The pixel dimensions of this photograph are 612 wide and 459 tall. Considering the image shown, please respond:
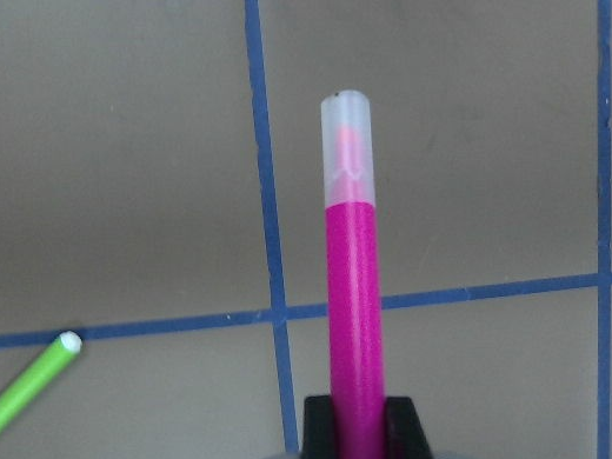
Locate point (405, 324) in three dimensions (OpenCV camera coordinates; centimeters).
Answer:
(7.2, 6.9, 39.4)

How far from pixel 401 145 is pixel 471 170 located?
5.3 cm

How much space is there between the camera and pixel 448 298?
1.289ft

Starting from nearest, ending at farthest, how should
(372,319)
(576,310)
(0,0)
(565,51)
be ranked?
1. (372,319)
2. (0,0)
3. (565,51)
4. (576,310)

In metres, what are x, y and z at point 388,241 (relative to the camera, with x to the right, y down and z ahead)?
(0.059, 0.009, 0.385)

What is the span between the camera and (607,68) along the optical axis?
0.38 metres

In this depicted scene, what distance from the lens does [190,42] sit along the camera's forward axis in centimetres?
35.9

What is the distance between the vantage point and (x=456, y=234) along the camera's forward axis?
387mm

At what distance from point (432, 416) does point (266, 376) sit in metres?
0.13

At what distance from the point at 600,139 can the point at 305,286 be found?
9.20 inches

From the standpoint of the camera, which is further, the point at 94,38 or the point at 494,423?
the point at 494,423

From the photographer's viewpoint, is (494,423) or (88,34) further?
(494,423)

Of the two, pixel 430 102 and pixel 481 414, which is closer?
pixel 430 102

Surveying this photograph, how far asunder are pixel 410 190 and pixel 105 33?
0.23 m

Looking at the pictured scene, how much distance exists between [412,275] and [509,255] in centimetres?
7.2

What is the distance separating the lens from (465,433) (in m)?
0.41

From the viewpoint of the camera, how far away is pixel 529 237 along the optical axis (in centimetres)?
39.0

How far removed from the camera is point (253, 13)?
359 mm

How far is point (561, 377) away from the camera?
0.41 meters

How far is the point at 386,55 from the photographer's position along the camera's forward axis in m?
0.37

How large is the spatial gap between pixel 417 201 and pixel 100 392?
26.0cm

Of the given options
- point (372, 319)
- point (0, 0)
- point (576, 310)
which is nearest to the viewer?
point (372, 319)

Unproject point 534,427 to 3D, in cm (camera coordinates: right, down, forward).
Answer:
(17.5, 15.1, 41.2)
